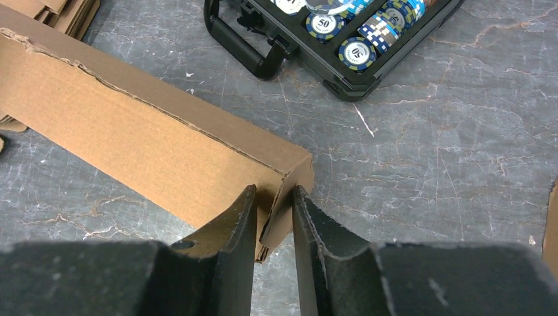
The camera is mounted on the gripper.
- The poker chip at (357, 52): how wide, in millimeters?
- 39 millimeters
- Of the two, the black case and the cardboard at (173, 146), which is closest to the camera?
- the cardboard
- Tell me how far it is between the black case at (264, 19) and the cardboard at (173, 146). Answer in millimeters.
- 240 millimeters
